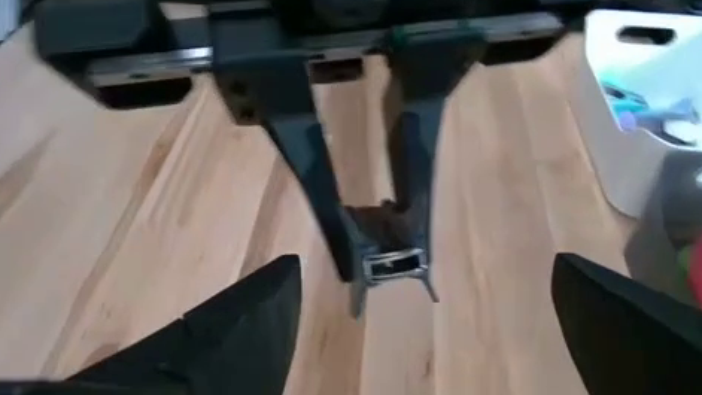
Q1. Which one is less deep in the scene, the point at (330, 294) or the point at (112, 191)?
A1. the point at (330, 294)

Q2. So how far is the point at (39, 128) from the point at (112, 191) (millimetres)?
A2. approximately 114 mm

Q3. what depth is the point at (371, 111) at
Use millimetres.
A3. approximately 460 mm

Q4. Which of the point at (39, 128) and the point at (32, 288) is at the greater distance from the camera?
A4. the point at (39, 128)

